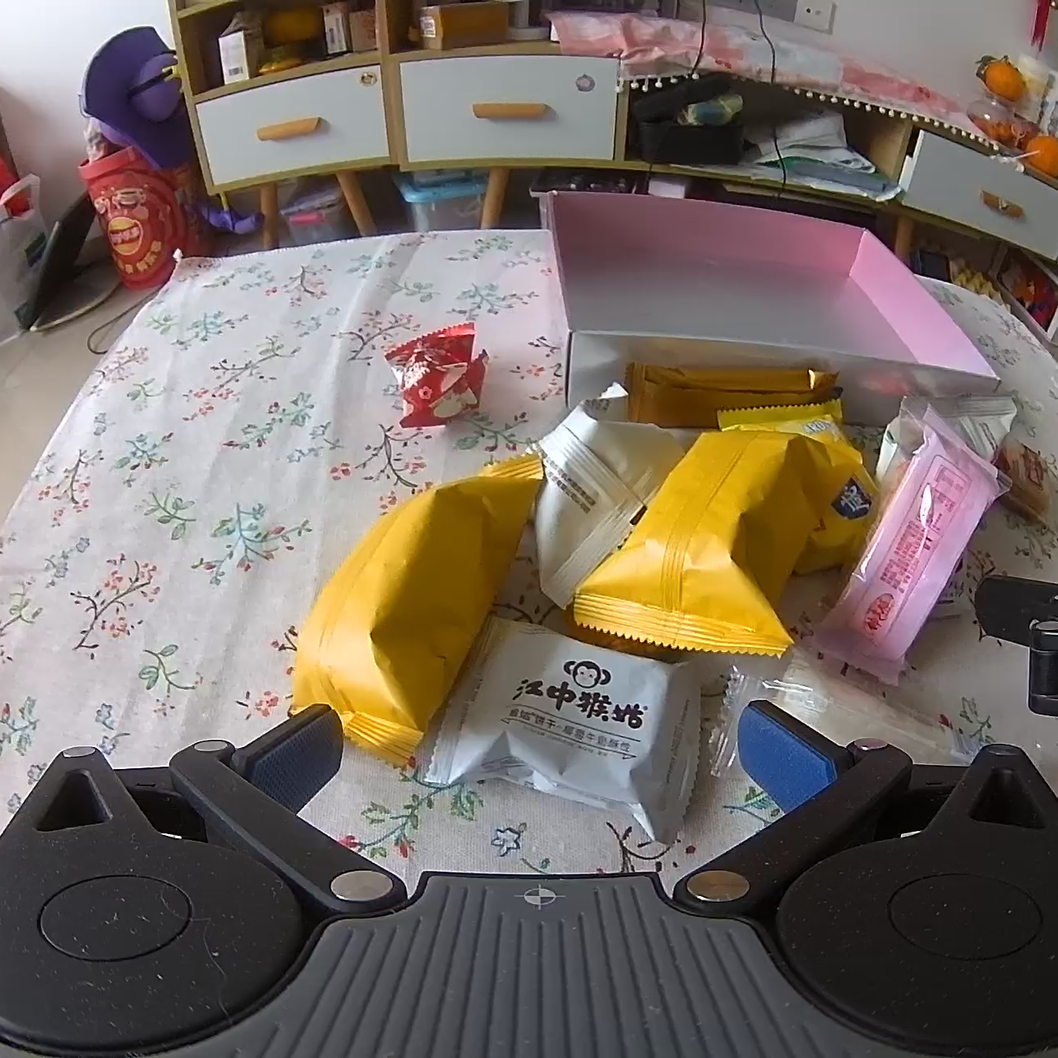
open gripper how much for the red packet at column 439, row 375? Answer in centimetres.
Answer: Looks like 4.2 cm.
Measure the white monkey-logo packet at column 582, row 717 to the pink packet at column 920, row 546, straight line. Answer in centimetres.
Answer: Roughly 13.5 cm in a straight line.
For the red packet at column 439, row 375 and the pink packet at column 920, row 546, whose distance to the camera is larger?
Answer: The red packet, by depth.
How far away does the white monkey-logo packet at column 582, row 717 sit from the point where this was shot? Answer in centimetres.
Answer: 18.6 cm.
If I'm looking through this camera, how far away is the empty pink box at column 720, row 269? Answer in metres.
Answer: 0.391 m from the camera.
